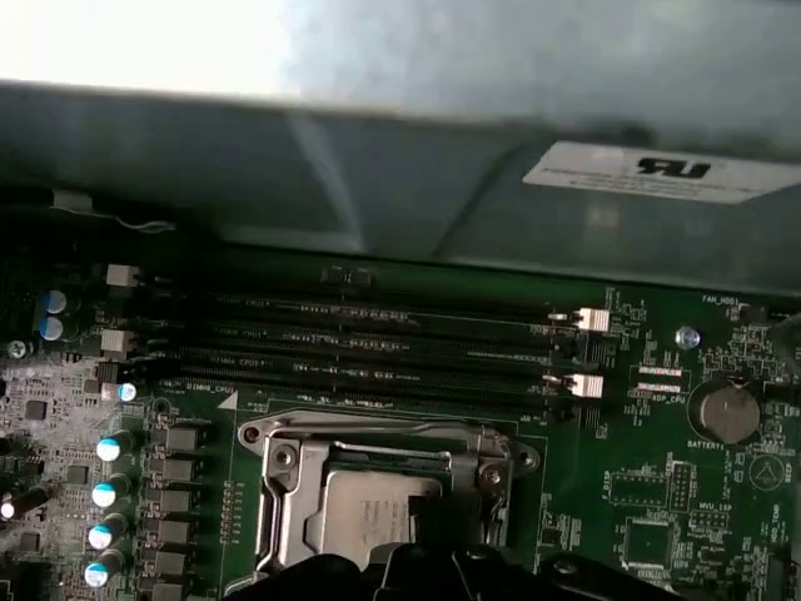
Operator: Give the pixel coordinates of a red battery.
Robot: No red battery visible
Operator: Point to a coin battery, then give the depth in centimetres.
Robot: (722, 411), 16 centimetres
